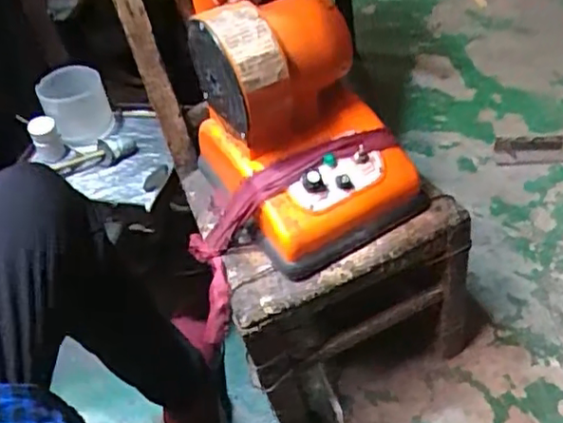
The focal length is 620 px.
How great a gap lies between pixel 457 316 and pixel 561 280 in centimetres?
22.3

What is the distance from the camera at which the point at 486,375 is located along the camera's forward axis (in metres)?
0.844

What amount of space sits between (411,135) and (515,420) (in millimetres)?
549

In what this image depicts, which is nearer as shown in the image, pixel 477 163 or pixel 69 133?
pixel 69 133

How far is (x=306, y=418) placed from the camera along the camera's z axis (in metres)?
0.848

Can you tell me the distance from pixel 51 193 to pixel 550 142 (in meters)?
0.844

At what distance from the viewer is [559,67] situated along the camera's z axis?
1.254 m

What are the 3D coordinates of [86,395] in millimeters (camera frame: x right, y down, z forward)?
(-248, 235, 790)

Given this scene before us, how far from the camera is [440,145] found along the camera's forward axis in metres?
1.132

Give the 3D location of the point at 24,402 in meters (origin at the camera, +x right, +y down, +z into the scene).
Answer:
(-0.194, 0.144, 0.471)

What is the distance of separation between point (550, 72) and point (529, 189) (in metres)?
0.350

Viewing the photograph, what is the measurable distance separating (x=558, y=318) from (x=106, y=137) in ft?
2.313

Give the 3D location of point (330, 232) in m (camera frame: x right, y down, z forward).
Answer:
(0.051, 0.022, 0.639)

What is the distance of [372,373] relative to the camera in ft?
2.854

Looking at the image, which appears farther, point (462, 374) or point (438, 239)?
point (462, 374)

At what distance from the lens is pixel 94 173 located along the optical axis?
2.847 ft

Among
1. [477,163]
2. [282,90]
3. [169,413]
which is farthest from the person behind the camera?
[477,163]

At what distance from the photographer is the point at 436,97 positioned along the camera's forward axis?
3.952 feet

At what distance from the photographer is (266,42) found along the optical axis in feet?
1.836

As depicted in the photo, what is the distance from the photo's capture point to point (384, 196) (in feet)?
2.125

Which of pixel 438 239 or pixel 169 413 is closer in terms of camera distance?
pixel 438 239

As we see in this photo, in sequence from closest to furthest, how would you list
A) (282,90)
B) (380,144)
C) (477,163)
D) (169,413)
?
(282,90)
(380,144)
(169,413)
(477,163)

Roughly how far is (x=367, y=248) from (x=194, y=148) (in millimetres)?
269
